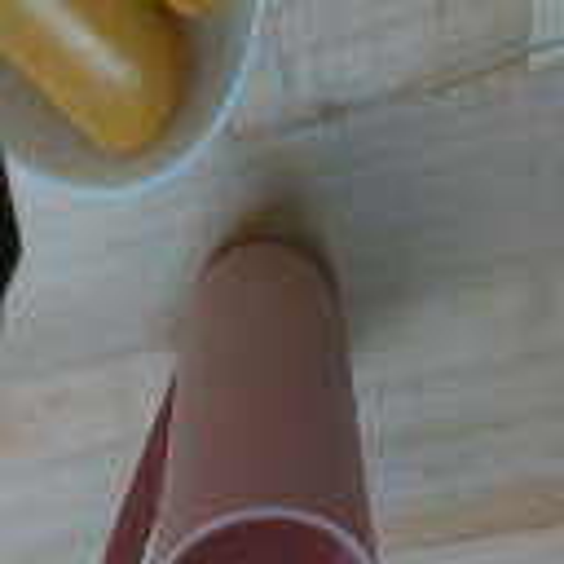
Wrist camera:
### what is distance of the bowl @ column 209, row 121 to the camera
In cm, please. Digits only.
15.4

### Looking at this photo, is the spot at pixel column 81, row 143 farther from the camera than the spot at pixel column 398, row 125? Reply YES or NO.
NO

### What distance is the hot dogs @ column 99, row 77 from the camera at? In cm, please. Digits only.
15.1

### How far is the hot dogs @ column 99, row 77 away from the pink cup @ column 266, row 420? In cm, please. Digits only.
9.0

### Depth ordering question: the pink cup @ column 266, row 420 in front of the spot at pixel column 226, row 301 relative to the camera? Reply YES or NO.
YES

